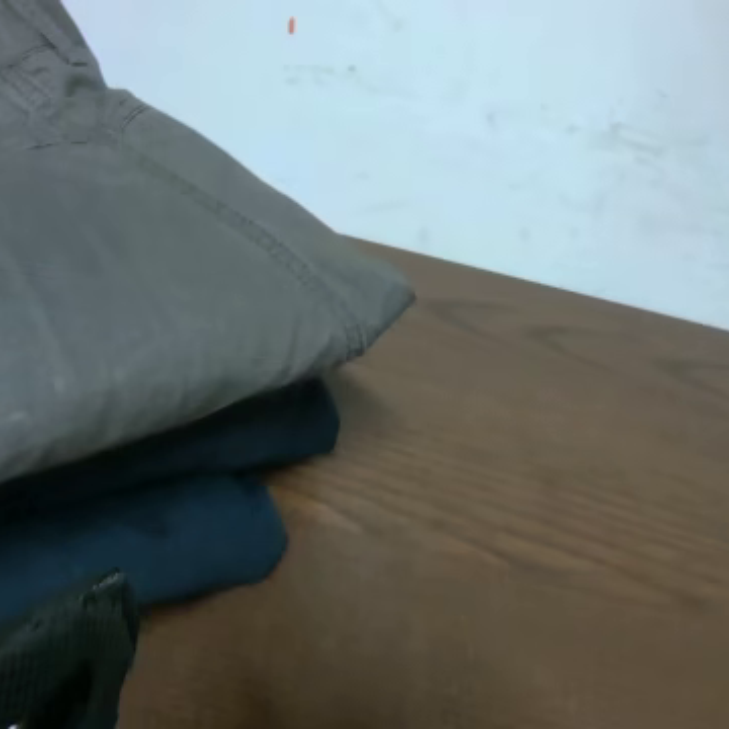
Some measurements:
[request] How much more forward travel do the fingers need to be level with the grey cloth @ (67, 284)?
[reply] 11.6 cm
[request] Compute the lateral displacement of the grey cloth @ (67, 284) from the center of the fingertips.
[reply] Left by 11.3 cm
